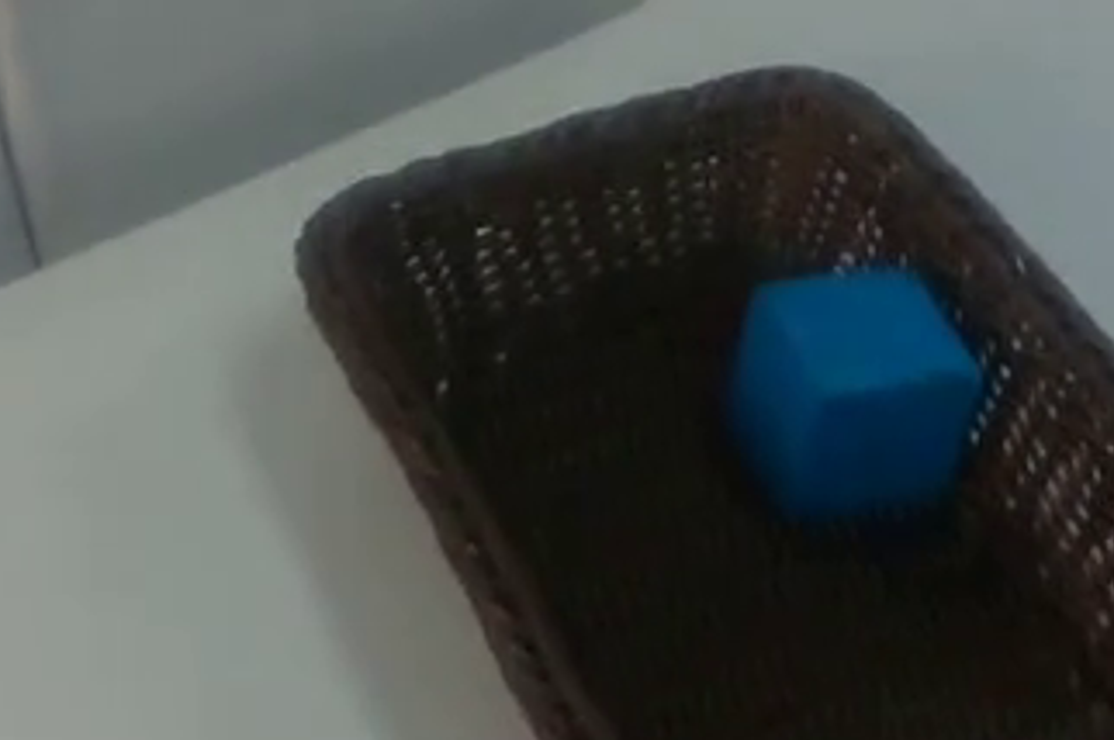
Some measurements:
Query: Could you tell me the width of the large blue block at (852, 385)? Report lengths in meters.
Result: approximately 0.075 m
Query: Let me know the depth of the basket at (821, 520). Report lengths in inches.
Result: approximately 23.7 in
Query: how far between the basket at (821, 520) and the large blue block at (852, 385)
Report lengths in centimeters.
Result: approximately 5.0 cm
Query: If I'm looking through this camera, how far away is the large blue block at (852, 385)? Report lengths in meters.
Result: approximately 0.568 m
